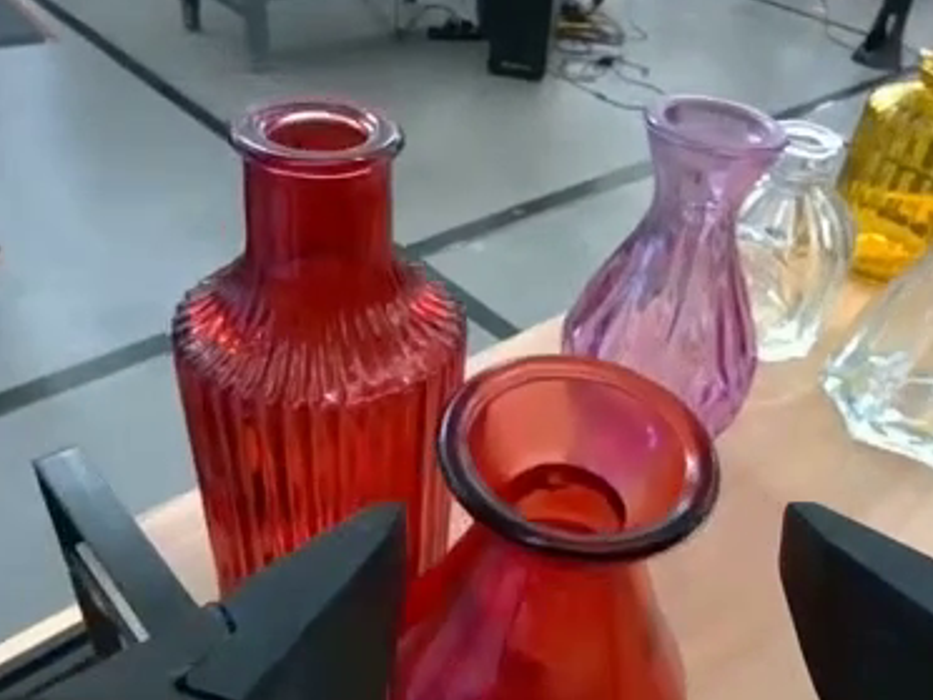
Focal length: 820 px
Operator: Seen in the photo, is the purple vase positioned left or right of the ribbed red bottle?
A) left B) right
Robot: B)
Operator: Judging by depth from the camera, is the purple vase farther or closer than the ribbed red bottle?
A) closer B) farther
Robot: B)
